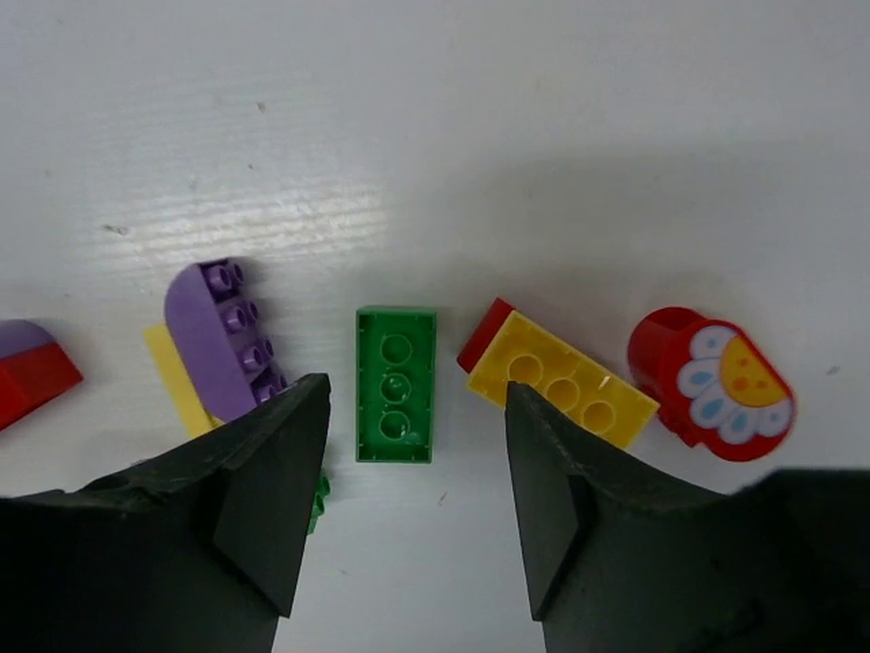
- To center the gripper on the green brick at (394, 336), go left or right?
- Left
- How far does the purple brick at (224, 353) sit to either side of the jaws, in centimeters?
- Left 7.0 centimeters
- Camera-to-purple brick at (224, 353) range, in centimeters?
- 19.3 centimeters
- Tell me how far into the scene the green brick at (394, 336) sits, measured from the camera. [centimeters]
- 21.4 centimeters
